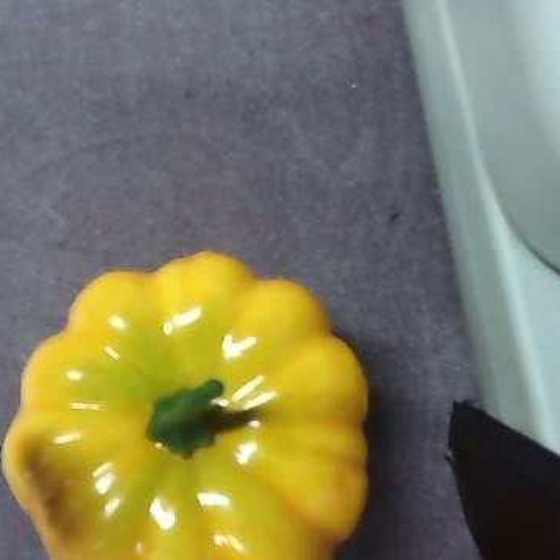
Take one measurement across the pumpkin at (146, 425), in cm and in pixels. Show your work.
Real size ≈ 7.2 cm
Edge pixels: (23, 375), (360, 513)
Apparent size = √((360 − 23)² + (513 − 375)²) = 364 px
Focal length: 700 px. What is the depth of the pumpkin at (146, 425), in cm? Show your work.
Depth = focal length × real size / apparent size = 700 × 7.2 / 364 = 13.8 cm
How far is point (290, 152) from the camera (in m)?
0.21
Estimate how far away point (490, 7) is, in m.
0.14
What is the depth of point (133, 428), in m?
0.14
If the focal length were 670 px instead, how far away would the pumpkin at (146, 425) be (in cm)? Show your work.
Depth = focal length × real size / apparent size = 670 × 7.2 / 364 = 13.3 cm
